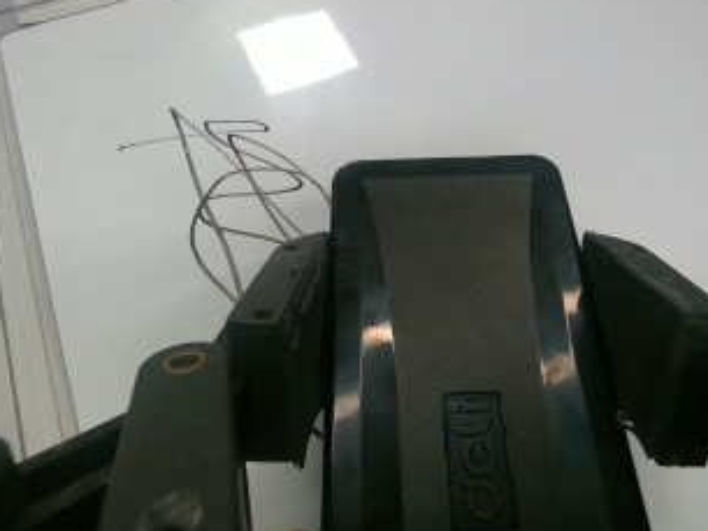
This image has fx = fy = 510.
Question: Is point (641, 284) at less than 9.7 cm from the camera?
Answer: yes

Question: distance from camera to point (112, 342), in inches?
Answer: The depth is 5.0 in.

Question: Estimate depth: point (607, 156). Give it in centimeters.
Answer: It's 14.9 cm away.

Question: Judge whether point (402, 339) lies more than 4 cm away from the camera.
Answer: yes

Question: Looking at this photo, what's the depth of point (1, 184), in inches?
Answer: 6.0 in or so.

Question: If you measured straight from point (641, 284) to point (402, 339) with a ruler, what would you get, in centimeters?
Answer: Straight line: 3.8 cm.

